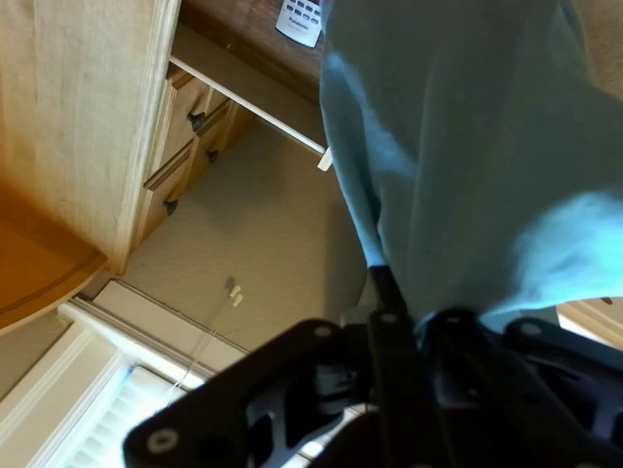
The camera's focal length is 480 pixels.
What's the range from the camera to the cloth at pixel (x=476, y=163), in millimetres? 140
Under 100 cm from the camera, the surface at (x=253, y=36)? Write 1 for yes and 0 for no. 1
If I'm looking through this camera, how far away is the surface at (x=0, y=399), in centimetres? 66.2
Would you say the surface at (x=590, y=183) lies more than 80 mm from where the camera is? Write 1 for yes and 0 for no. 1
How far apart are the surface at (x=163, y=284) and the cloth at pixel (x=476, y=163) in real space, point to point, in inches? 30.7
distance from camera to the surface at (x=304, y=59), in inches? 22.4
